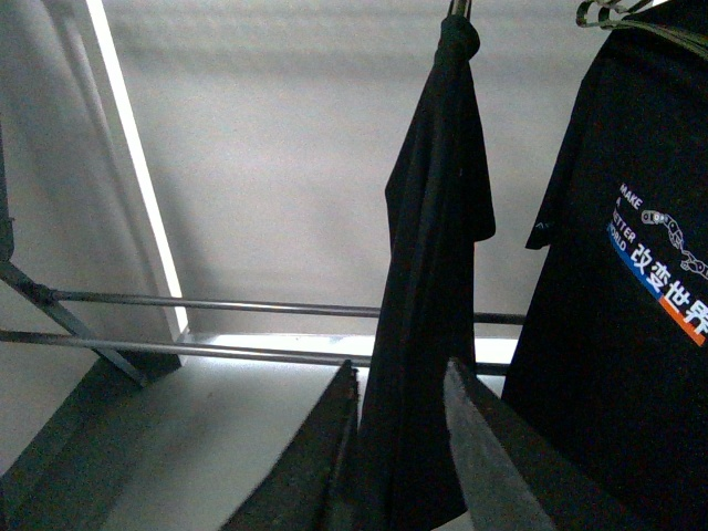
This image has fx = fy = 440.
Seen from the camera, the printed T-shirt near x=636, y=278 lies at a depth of 0.553 m.
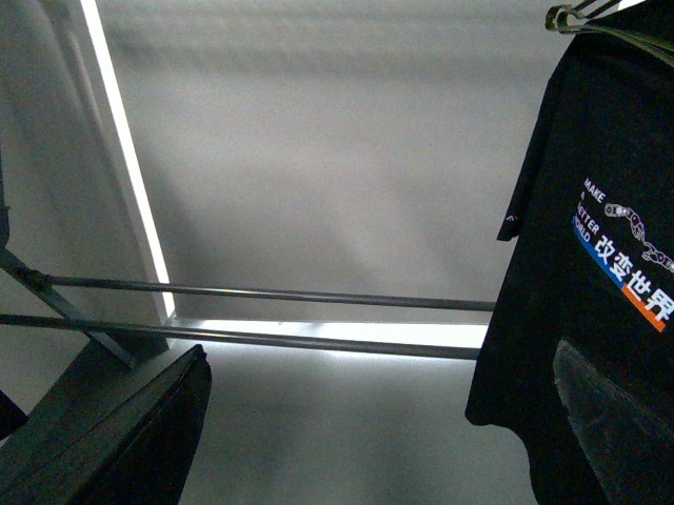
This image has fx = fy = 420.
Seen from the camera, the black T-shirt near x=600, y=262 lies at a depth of 0.558 m.
